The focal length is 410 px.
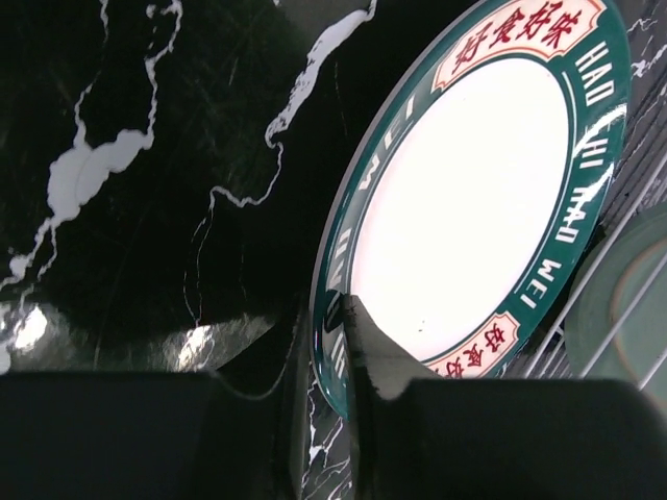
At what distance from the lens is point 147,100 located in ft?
0.311

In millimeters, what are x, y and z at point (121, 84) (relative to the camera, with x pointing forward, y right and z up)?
(90, -48, 38)

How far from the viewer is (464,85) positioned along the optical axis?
0.465 feet

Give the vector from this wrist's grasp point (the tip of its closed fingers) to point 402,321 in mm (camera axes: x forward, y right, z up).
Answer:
(40, 33, -12)

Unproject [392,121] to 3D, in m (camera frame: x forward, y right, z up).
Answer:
(0.120, 0.017, 0.039)

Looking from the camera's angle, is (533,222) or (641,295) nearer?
(533,222)

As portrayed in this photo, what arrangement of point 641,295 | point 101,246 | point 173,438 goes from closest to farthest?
point 173,438 → point 101,246 → point 641,295

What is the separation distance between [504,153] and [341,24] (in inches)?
3.81

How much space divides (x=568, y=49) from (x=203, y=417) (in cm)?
18.2

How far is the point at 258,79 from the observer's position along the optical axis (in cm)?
10.9

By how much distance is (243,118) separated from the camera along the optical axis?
111 mm

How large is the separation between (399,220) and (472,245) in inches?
2.25

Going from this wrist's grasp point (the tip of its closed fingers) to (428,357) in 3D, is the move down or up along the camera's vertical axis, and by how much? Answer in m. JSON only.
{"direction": "down", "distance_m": 0.036}

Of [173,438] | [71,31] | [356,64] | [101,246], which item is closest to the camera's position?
[173,438]

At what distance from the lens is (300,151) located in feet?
0.413

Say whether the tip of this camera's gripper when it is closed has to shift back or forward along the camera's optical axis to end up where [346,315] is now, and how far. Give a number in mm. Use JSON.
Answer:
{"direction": "back", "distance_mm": 25}

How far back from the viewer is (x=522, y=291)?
0.237 metres

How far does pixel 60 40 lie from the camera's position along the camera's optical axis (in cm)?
8.1

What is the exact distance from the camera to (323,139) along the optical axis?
0.423ft

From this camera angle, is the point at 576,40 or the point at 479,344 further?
the point at 479,344

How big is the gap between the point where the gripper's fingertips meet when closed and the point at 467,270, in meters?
0.087

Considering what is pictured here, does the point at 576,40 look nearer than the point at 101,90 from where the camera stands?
No

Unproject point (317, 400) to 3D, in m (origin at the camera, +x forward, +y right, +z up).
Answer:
(0.188, -0.008, -0.068)

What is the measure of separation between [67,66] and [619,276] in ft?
1.058

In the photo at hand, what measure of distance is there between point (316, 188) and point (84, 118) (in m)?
0.068

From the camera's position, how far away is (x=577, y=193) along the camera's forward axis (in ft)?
0.711

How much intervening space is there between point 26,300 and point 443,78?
13.3 cm
